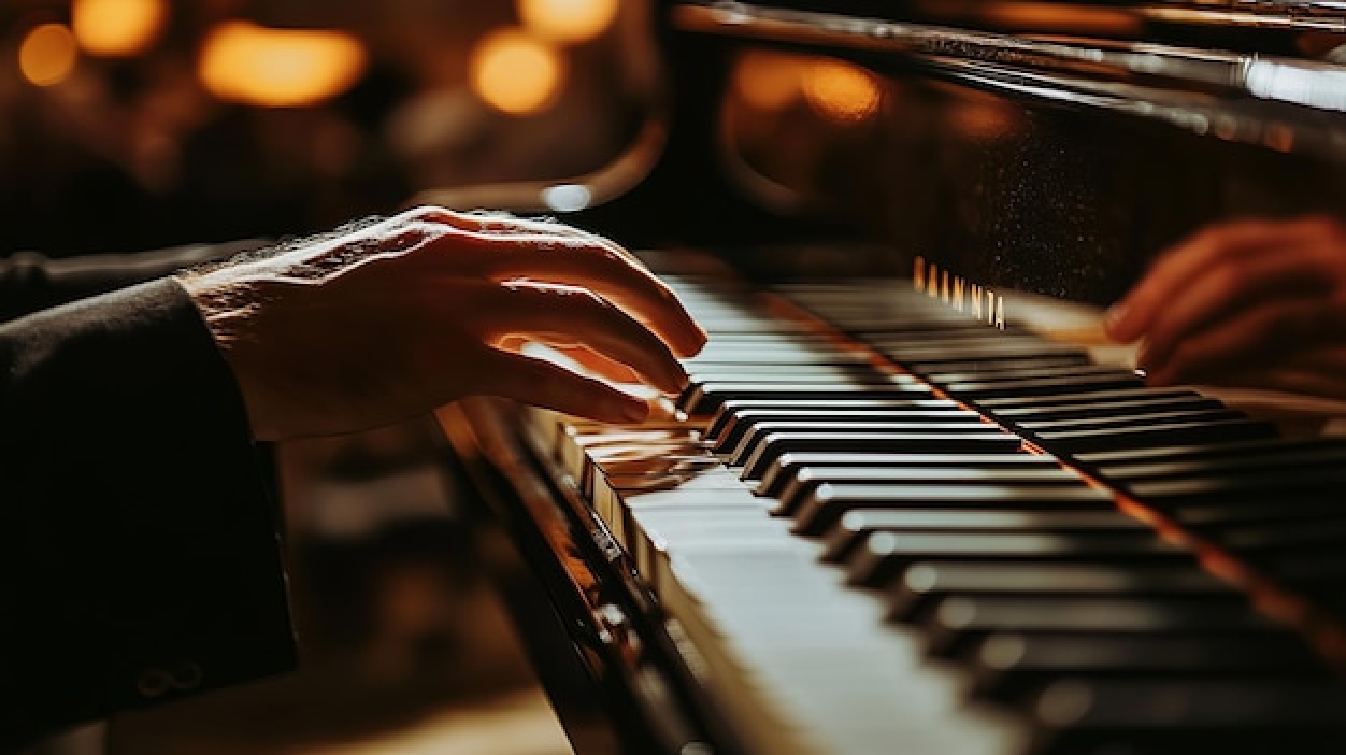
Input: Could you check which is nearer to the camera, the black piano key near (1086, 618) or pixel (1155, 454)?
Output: The black piano key near (1086, 618) sits closer.
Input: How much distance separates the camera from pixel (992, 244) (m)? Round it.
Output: It's about 0.78 metres away.
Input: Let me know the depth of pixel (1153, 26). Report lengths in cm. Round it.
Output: It's roughly 78 centimetres from the lens.
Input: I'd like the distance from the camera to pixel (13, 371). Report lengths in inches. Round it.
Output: About 27 inches from the camera.
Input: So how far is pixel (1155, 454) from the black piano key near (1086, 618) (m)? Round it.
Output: ~0.10 metres
